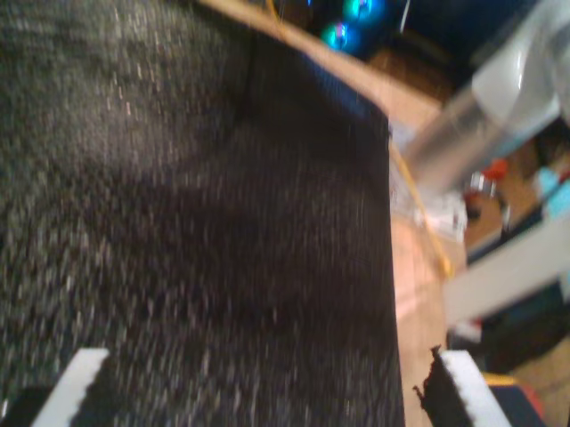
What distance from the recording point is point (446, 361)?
0.117m

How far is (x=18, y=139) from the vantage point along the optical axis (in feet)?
1.274

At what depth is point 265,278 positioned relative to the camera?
424 millimetres

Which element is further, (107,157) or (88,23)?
(88,23)

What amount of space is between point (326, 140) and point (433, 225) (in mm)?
215

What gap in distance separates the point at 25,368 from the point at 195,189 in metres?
0.187

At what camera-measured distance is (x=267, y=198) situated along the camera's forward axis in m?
0.475

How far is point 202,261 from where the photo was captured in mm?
404

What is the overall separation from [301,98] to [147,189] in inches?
9.29

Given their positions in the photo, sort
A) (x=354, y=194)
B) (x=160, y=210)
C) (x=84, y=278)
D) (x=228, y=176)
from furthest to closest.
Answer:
(x=354, y=194) → (x=228, y=176) → (x=160, y=210) → (x=84, y=278)

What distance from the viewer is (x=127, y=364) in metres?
0.331

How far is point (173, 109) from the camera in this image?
0.486m

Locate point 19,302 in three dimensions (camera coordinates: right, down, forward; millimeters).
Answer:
(-158, 51, 325)

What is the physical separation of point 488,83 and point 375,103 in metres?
0.127

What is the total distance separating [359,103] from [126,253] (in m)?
0.362

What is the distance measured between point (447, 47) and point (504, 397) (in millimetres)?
3221

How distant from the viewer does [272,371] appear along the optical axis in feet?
1.231

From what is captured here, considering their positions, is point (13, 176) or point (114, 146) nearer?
point (13, 176)

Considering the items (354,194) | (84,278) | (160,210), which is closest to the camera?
(84,278)

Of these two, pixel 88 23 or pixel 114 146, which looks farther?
pixel 88 23

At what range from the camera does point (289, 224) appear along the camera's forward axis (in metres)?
0.471

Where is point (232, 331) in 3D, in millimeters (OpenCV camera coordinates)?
(-37, 79, 379)

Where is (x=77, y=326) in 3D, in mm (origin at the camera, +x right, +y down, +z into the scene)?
(-126, 66, 332)
